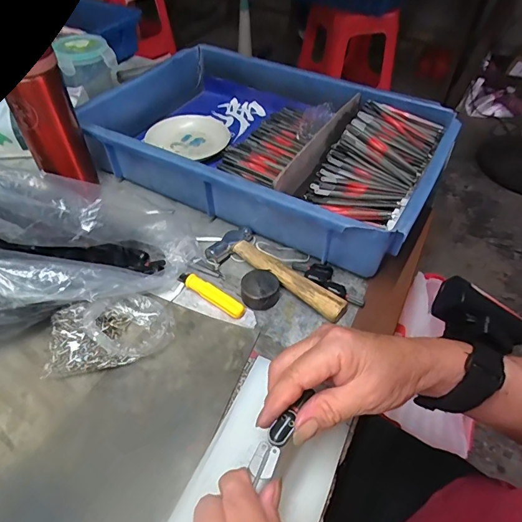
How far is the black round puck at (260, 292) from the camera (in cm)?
41.6
